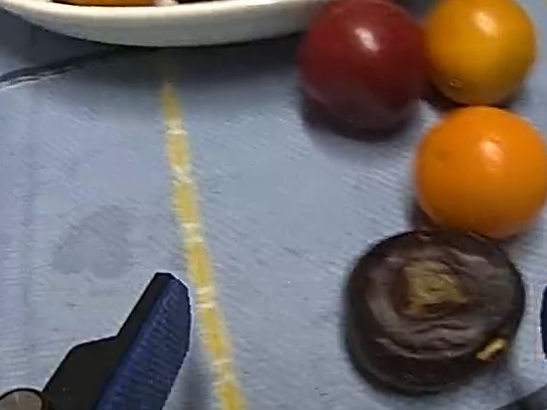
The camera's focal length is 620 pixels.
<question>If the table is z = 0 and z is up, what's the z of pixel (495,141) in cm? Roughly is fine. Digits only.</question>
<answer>3</answer>
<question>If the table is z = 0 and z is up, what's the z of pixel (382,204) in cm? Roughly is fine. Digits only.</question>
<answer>0</answer>
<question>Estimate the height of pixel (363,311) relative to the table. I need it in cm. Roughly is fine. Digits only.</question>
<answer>2</answer>
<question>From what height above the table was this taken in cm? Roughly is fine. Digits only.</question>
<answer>14</answer>
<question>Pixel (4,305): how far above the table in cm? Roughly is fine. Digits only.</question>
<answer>0</answer>
